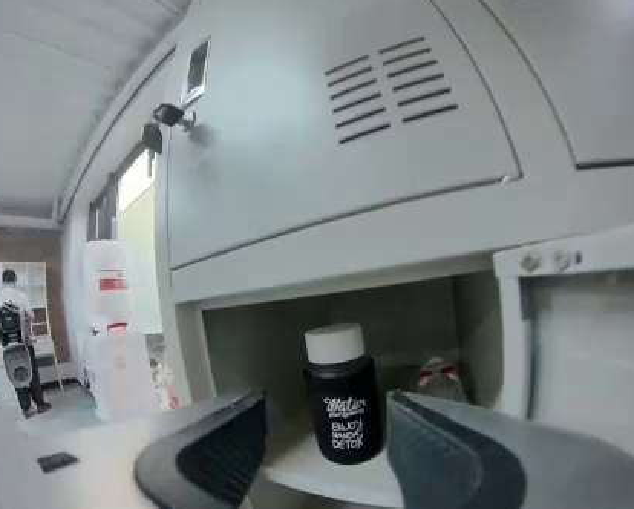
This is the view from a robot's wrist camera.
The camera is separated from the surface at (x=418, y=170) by 10 centimetres.
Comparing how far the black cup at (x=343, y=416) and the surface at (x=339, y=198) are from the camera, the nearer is the surface at (x=339, y=198).
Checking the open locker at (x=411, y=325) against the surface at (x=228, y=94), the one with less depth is the surface at (x=228, y=94).
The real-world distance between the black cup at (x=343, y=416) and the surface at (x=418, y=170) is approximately 21 centimetres.
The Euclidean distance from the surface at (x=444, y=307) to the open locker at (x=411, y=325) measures 8 centimetres.
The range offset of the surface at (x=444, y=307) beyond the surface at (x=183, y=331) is 25 centimetres.
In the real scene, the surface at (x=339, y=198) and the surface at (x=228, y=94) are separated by 14 centimetres, point to point.
